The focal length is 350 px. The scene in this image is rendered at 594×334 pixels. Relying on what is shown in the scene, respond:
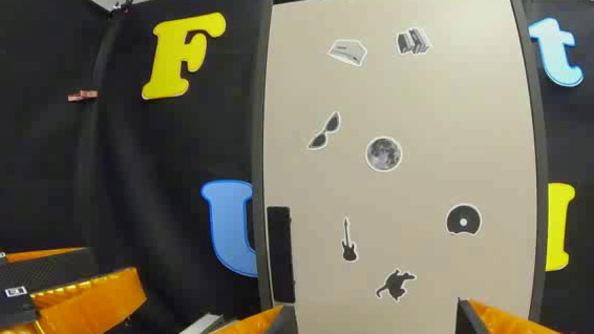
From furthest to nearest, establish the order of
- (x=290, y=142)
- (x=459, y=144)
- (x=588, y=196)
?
(x=588, y=196) > (x=290, y=142) > (x=459, y=144)

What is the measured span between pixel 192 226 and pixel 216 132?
325mm

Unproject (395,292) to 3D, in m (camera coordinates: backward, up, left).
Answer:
(-0.381, -0.181, -0.116)

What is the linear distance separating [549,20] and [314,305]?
114.7 cm

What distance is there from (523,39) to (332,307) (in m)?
0.484

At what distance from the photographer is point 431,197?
37.8 centimetres

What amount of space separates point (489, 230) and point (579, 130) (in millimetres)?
759

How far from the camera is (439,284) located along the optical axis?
1.201 feet

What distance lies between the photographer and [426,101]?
0.388 meters

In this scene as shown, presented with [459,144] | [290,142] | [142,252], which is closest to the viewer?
[459,144]

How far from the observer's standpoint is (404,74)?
39.9cm

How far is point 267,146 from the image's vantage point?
44.9 cm

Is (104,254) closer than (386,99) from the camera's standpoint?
No

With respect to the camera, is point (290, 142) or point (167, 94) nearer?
point (290, 142)

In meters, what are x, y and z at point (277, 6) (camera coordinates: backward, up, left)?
(-0.471, 0.280, 0.042)

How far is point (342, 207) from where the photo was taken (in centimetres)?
41.0

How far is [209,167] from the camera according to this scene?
97.6 cm

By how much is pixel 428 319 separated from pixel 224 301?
2.440 feet

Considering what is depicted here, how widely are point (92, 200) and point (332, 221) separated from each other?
999 millimetres

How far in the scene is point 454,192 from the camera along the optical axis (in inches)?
14.56

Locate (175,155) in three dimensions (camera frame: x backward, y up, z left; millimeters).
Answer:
(-1002, 35, 381)

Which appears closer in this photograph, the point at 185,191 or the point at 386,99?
the point at 386,99

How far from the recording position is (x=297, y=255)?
16.60 inches
